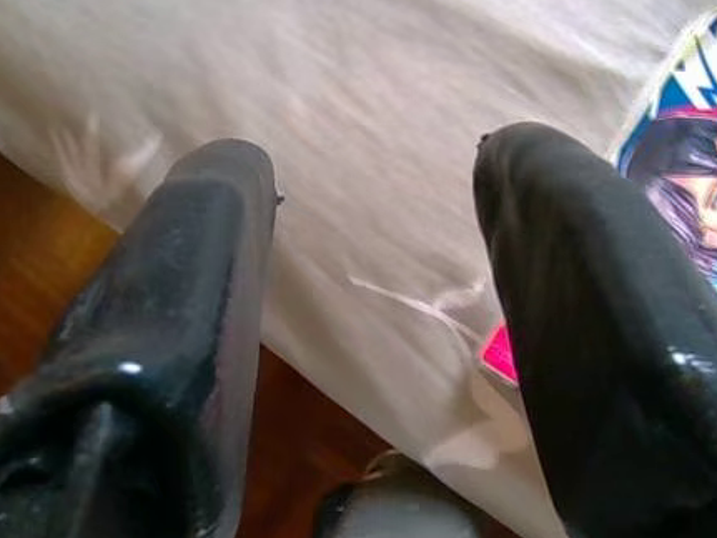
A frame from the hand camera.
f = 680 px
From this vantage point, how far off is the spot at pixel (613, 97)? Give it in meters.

About 0.242 m

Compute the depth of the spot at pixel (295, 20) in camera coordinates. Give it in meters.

About 0.253 m

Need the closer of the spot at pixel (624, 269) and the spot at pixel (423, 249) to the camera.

The spot at pixel (624, 269)

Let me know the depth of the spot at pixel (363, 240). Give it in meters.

About 0.263 m

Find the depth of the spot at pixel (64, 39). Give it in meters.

About 0.268 m

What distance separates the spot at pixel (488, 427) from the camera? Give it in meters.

About 0.274 m

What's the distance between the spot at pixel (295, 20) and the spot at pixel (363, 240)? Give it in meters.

About 0.089 m

